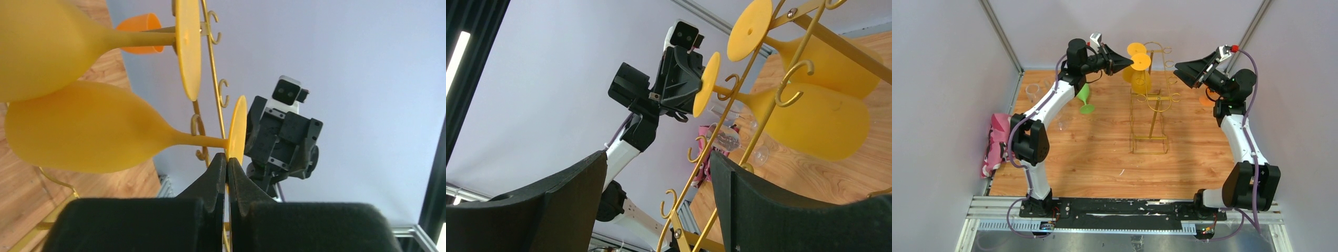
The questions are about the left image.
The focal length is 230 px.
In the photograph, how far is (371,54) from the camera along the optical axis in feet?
2.092

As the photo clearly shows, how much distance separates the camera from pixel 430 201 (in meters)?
0.807

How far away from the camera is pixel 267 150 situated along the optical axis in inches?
14.68

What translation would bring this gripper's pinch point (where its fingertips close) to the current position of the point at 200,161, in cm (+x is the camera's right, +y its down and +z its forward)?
(-9.8, 10.5, 70.1)

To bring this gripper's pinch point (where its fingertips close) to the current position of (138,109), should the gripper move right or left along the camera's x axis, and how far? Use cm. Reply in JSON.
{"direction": "left", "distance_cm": 6.8}

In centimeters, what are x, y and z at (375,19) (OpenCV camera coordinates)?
(39.9, -29.2, 60.4)

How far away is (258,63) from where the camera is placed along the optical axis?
0.684 metres

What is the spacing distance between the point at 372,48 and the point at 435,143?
15.21 inches

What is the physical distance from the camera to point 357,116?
71.2cm

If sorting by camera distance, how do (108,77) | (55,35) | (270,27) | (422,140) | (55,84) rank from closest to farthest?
(55,35) < (55,84) < (108,77) < (270,27) < (422,140)

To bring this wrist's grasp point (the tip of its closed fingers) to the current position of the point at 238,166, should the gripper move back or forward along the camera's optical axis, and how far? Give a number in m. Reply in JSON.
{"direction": "back", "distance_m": 0.036}

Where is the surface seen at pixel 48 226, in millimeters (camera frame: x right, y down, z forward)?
(-302, 166, 379)

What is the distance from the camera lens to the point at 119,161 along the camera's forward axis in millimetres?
167

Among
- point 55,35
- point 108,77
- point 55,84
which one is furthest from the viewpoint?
point 108,77

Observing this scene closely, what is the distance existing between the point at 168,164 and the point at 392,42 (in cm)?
82.0

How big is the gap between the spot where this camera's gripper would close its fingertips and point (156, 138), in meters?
0.055

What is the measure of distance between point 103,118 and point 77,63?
1.61 inches

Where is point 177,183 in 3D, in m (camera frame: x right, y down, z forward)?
(-0.198, 0.220, 0.904)

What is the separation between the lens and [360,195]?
0.825m

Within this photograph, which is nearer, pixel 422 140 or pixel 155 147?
pixel 155 147

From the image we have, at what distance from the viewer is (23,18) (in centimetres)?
12.4

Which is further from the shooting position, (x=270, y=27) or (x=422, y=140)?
(x=422, y=140)

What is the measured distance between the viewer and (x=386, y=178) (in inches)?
30.92

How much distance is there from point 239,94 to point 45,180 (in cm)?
53.2

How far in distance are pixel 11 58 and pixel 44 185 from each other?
1.145ft

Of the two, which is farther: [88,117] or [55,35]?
[88,117]

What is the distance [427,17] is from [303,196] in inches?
25.79
